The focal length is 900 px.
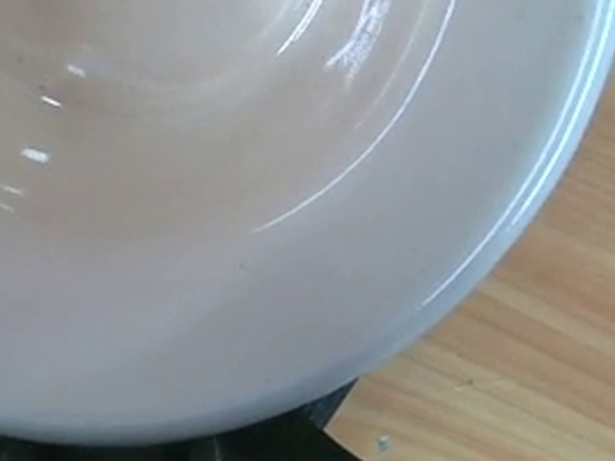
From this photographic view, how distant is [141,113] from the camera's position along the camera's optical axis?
13.3cm

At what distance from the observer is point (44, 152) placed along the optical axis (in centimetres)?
12.0

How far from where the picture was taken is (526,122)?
0.297 ft

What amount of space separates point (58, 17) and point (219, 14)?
0.03m

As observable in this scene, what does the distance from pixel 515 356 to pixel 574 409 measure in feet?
0.06

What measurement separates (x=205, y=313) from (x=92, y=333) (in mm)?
12

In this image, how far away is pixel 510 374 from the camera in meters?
0.19

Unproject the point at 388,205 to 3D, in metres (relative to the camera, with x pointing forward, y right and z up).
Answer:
(0.097, 0.008, 0.003)

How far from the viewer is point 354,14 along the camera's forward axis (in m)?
0.12

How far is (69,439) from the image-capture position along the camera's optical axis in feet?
0.28

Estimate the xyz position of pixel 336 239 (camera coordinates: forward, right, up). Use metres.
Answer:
(0.097, 0.003, -0.001)

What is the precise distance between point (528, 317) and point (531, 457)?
0.03 m

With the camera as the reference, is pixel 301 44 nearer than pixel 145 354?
No

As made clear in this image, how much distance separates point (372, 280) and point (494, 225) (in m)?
0.01

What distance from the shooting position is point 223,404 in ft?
0.29

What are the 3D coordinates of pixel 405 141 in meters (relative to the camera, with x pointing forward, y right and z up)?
(0.099, 0.010, 0.010)

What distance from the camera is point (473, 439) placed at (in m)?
0.19

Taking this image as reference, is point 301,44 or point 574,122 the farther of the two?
point 301,44

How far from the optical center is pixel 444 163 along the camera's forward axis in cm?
9.5

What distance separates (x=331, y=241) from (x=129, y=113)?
0.163 ft
